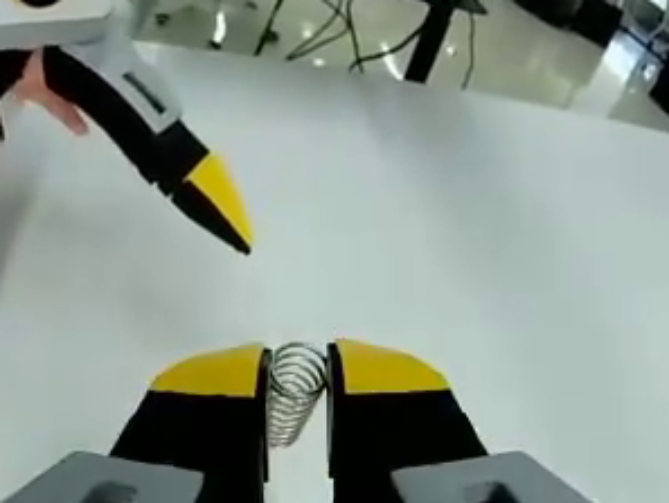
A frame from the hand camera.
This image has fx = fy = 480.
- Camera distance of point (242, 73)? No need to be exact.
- approximately 46 centimeters
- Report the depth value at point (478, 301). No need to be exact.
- approximately 35 centimeters
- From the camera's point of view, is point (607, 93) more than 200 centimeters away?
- yes
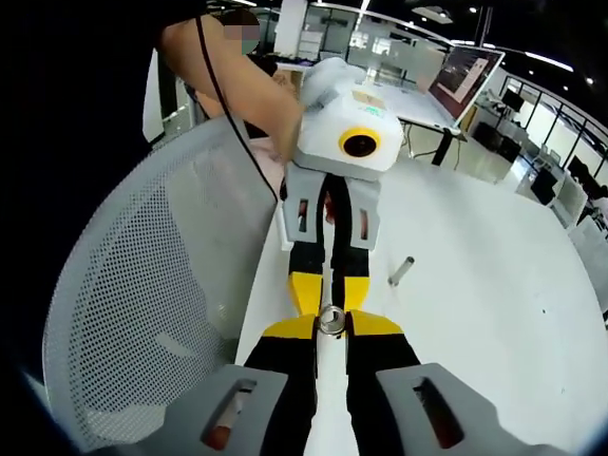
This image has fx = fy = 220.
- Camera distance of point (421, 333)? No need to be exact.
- approximately 24 centimeters
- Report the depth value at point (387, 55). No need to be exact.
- approximately 364 centimeters
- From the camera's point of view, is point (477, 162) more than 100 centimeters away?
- yes
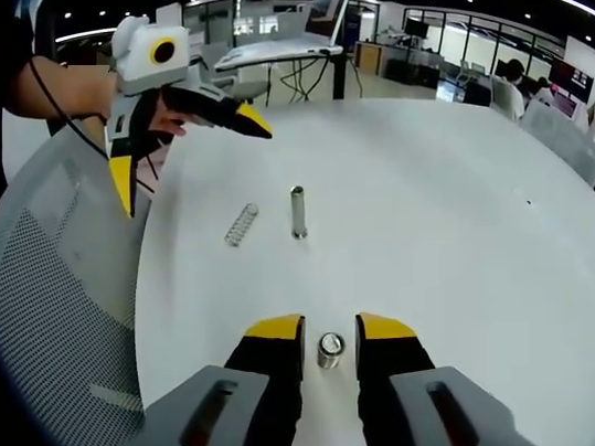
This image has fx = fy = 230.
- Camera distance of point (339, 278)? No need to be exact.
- approximately 21 centimeters
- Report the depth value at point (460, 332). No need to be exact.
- approximately 15 centimeters
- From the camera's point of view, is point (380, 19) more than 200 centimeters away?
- yes
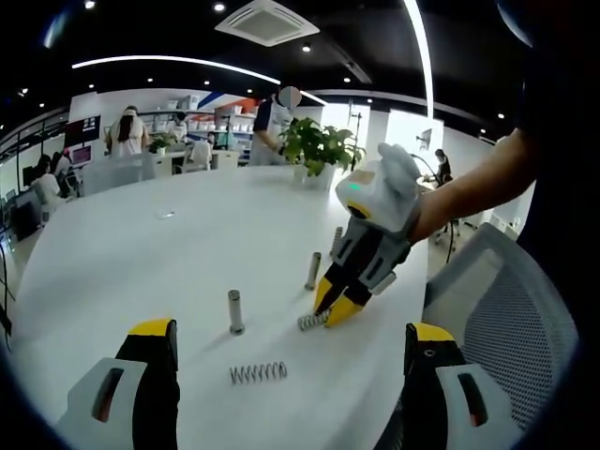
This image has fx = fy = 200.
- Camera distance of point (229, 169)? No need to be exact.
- approximately 121 centimeters
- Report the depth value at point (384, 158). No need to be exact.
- approximately 15 centimeters
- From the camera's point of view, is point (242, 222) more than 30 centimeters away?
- yes
